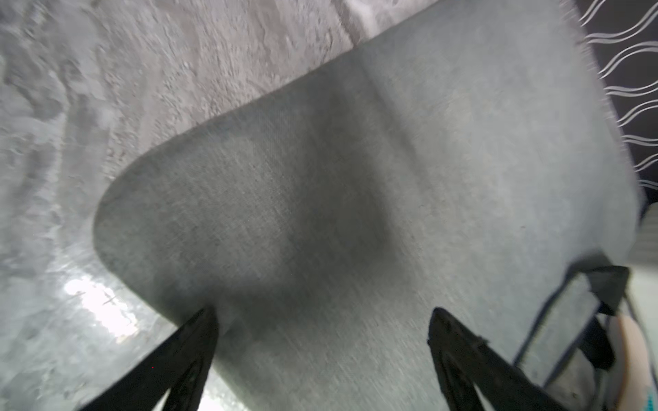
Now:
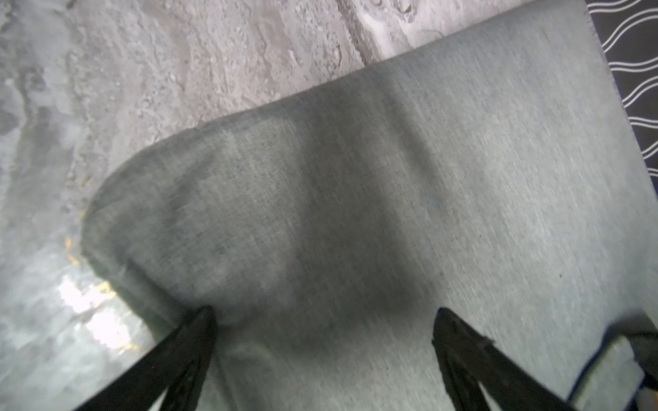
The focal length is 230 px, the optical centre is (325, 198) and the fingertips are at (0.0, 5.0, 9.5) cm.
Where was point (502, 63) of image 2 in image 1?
[462, 39]
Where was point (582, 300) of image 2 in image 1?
[543, 246]
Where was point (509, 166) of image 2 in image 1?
[470, 136]
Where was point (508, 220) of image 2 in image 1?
[469, 184]
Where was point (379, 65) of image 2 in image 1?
[360, 50]
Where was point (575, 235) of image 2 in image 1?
[536, 190]
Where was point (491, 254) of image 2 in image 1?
[455, 216]
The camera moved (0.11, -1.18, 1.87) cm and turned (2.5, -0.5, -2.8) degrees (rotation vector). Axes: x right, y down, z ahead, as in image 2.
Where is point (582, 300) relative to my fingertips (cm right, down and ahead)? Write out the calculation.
Match in image 1: (543, 246)
Lens distortion: small, but non-square pixels can throw off triangulation
Depth ≈ 14.6 cm
Right of the camera ≈ 16.3 cm
Down from the camera ≈ 6.1 cm
Offset = (right, down, depth) - fingertips = (16.3, 6.1, 14.6) - (0.0, 5.0, 9.5) = (16.3, 1.1, 5.1) cm
Between the fingers? no
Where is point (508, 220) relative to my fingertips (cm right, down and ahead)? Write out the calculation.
Match in image 1: (469, 184)
Lens distortion: small, but non-square pixels can throw off triangulation
Depth ≈ 13.1 cm
Right of the camera = (x - centre x) · depth / focal length = (508 - 325) · 13.1 / 230 = 10.4 cm
Down from the camera = (y - centre y) · depth / focal length = (220 - 198) · 13.1 / 230 = 1.3 cm
Offset = (right, down, depth) - fingertips = (10.4, 1.3, 13.1) - (0.0, 5.0, 9.5) = (10.4, -3.7, 3.6) cm
Between the fingers? no
